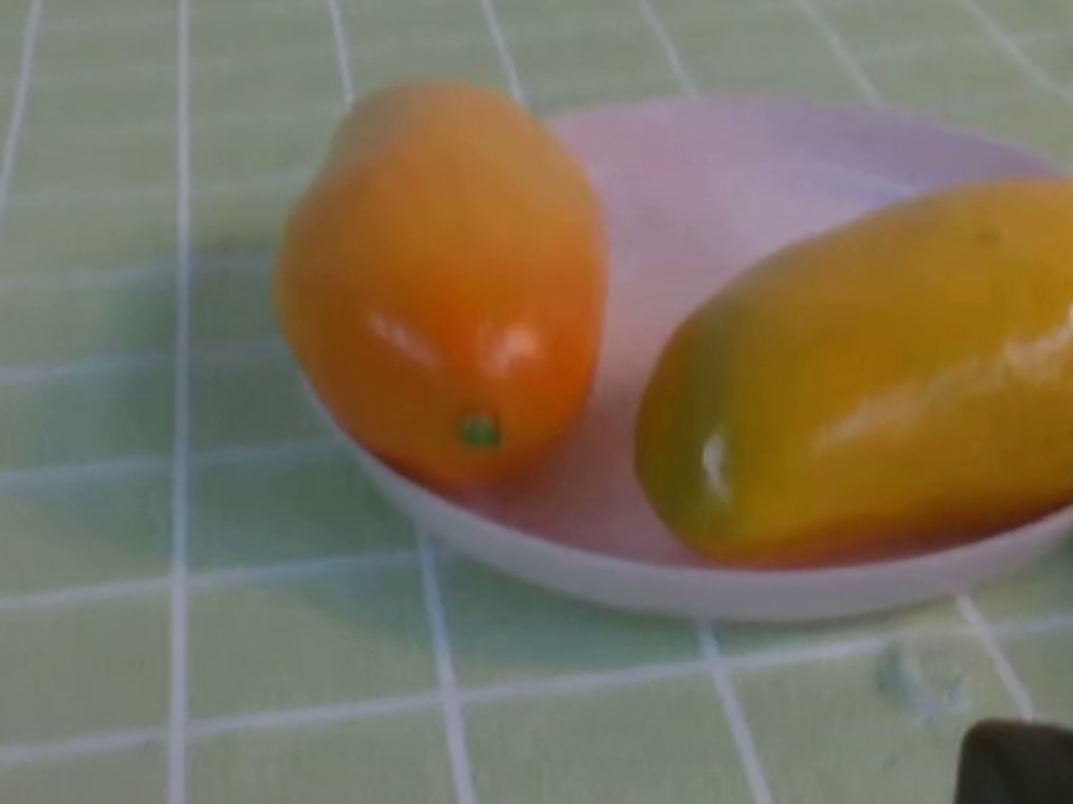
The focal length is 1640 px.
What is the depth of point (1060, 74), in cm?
45.6
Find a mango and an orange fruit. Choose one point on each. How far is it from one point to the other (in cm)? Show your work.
Mango: at (941, 368), depth ≈ 27.4 cm
Orange fruit: at (441, 264), depth ≈ 29.1 cm
Offset in the image plane ≈ 8.6 cm
Depth offset = 29.1 - 27.4 = 1.7 cm
Distance = √(offset in the image plane² + depth offset²) = √(8.6² + 1.7²) = 8.8 cm
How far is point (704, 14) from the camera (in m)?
0.50
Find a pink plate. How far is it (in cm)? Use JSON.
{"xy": [713, 183], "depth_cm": 41.1}
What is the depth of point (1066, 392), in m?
0.28
